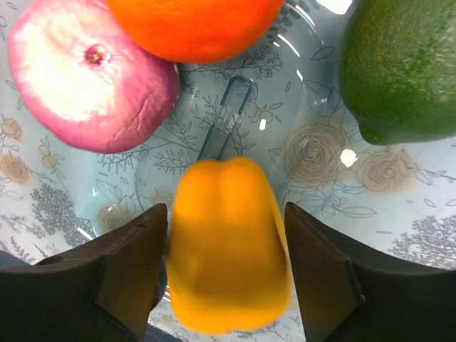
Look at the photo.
Laterally, the orange at (182, 31) lies away from the gripper tips by fourteen millimetres to the left.
In the pointing direction, the distance still to close between the jaws and the orange at (182, 31) is seventeen millimetres.
Compared with the fingertips, the yellow pepper at (229, 270) sits off to the side by two millimetres to the right.
